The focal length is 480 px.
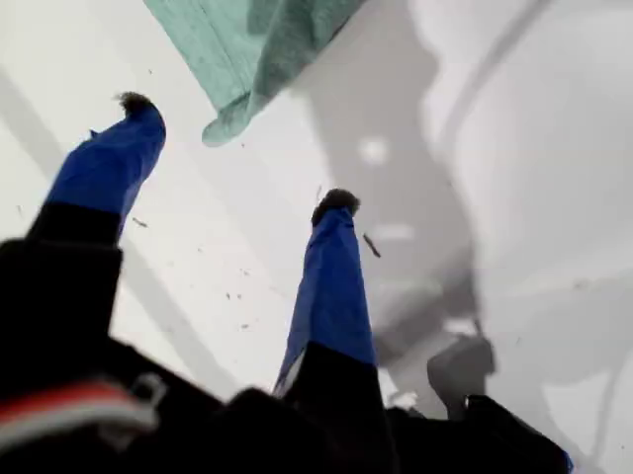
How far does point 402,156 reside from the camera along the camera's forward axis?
0.231 meters

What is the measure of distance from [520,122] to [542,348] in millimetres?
127

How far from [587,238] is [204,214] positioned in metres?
0.203

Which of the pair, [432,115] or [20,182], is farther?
[20,182]

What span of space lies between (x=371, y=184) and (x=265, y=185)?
0.197 feet

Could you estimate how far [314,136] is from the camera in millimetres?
241

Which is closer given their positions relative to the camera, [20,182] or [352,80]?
[352,80]

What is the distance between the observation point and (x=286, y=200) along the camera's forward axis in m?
0.267

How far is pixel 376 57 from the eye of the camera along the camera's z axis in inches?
8.32

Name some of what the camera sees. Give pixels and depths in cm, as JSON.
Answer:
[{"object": "tshirt", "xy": [257, 39], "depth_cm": 22.2}]

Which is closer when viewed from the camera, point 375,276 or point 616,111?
point 616,111

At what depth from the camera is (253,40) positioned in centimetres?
22.3

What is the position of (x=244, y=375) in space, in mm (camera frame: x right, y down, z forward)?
(-52, 105, 366)

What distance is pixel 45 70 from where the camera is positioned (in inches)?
10.87

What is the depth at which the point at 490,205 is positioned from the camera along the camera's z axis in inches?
9.04

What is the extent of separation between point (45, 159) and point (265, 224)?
15.3cm

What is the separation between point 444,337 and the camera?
28.0cm

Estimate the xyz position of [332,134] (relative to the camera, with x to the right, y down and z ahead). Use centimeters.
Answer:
(0.9, -5.0, 23.7)
